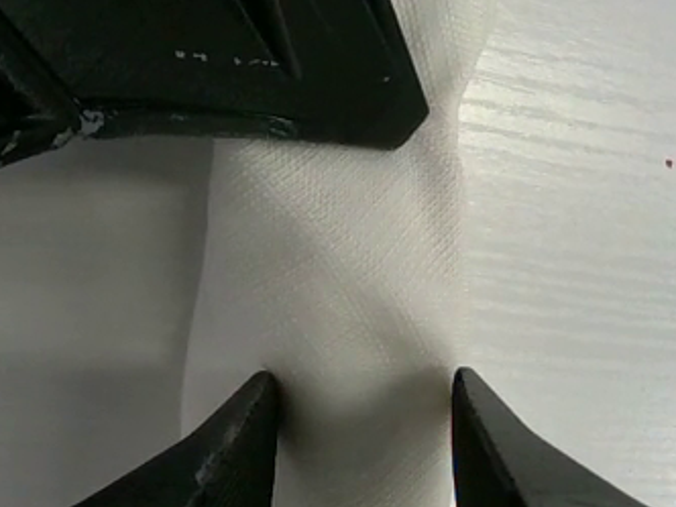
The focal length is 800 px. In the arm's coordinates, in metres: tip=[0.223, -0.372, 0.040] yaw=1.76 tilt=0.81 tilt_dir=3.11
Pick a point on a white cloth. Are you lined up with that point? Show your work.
White cloth: at (330, 290)
Going straight down, the gripper lands at: (350, 379)
Offset right in the image ≈ -0.005 m
Offset up in the image ≈ 0.018 m
Image right, in the arm's axes = (cos(yaw), sin(yaw)) = (cos(1.76), sin(1.76)) = (-0.188, 0.982)
Image up, in the arm's axes = (-sin(yaw), cos(yaw)) = (-0.982, -0.188)
Move = offset right × image right + offset up × image up = -0.005 × (-0.188, 0.982) + 0.018 × (-0.982, -0.188) = (-0.017, -0.008) m
Target = tip + move = (0.223, -0.372) + (-0.017, -0.008) = (0.206, -0.380) m
Distance to move = √((-0.017)² + (-0.008)²) = 0.019 m
Lined up (within 0.02 m)? 0.019 < 0.02, so yes
